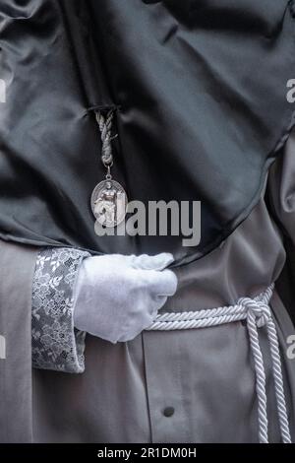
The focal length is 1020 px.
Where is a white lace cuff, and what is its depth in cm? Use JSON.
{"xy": [56, 311], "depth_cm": 108.5}
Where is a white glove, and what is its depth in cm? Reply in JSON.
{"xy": [121, 294], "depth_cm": 108.4}
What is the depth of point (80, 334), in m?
1.12
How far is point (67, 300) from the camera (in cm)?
108.1
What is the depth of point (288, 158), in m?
1.15
